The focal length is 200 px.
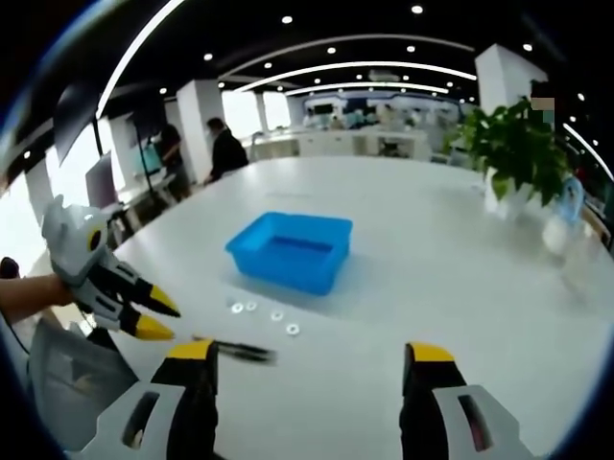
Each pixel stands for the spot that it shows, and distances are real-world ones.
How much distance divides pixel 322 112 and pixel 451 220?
5.32 metres

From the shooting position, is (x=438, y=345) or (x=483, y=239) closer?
(x=438, y=345)

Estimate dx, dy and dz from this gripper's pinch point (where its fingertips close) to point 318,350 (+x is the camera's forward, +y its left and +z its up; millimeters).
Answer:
(76, -5, -56)

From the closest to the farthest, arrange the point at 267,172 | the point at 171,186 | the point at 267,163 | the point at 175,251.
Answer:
the point at 175,251, the point at 267,172, the point at 267,163, the point at 171,186

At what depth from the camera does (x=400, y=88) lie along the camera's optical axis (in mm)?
3826

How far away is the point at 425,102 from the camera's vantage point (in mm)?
3502

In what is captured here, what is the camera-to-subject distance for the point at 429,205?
0.45 m

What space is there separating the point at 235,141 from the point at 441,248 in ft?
6.27

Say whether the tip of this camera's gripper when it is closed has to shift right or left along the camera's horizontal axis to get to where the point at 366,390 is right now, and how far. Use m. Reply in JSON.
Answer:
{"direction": "right", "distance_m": 0.052}

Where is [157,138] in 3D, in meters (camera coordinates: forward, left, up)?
(1.563, 1.697, 1.176)

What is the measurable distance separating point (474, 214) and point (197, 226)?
75.1 centimetres

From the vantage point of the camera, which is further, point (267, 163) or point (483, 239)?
point (267, 163)

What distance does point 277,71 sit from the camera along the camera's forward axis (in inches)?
134.34

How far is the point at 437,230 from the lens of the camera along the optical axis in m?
0.36

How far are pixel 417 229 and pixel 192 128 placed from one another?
4082mm

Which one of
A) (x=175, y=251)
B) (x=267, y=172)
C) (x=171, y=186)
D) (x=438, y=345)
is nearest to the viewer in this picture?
(x=438, y=345)

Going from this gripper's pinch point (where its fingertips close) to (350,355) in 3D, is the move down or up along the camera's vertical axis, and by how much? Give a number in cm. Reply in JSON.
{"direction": "down", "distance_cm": 5.8}

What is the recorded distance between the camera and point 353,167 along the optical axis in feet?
2.57

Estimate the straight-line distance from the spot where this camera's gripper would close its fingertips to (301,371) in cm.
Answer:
9.2

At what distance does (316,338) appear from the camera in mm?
214

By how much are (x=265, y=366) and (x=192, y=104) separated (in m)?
4.10

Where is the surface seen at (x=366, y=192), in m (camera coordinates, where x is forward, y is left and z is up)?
(0.547, -0.162, 0.146)

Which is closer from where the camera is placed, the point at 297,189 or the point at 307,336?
the point at 307,336

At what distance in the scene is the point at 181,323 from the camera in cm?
24.0

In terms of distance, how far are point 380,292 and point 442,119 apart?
327.5 cm

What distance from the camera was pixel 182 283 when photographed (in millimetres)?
314

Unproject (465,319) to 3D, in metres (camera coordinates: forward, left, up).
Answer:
(0.191, -0.201, -0.098)
